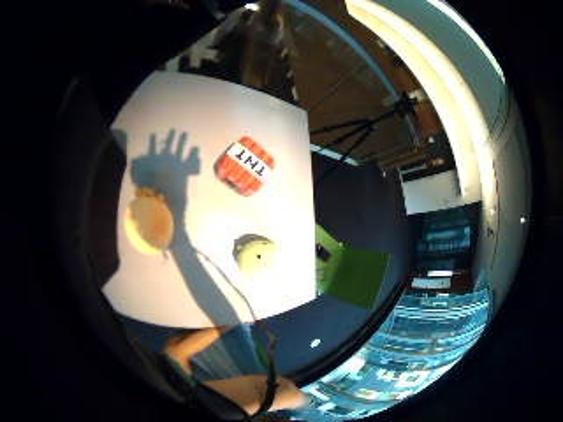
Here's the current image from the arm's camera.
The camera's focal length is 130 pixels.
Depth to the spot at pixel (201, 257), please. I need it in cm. approximately 27.0 cm
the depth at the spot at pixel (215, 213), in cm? approximately 30.5 cm
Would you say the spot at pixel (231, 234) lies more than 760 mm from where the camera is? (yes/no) no
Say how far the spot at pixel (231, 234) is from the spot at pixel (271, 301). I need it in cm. approximately 24.5 cm
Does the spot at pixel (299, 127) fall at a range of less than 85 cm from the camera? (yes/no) yes
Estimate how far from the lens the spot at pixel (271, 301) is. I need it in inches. approximately 13.7 in
